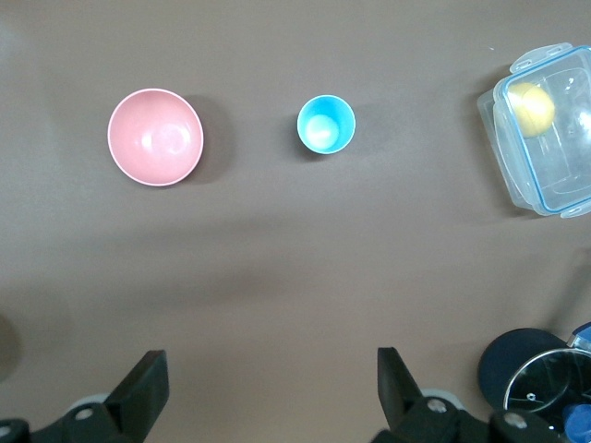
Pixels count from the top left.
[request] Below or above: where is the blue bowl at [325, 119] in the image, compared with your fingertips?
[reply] above
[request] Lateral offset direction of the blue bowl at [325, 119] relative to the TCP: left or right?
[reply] right
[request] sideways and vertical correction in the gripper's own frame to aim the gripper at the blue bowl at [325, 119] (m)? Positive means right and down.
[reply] (0.056, -0.171)
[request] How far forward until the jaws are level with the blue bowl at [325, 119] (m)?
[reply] 0.397
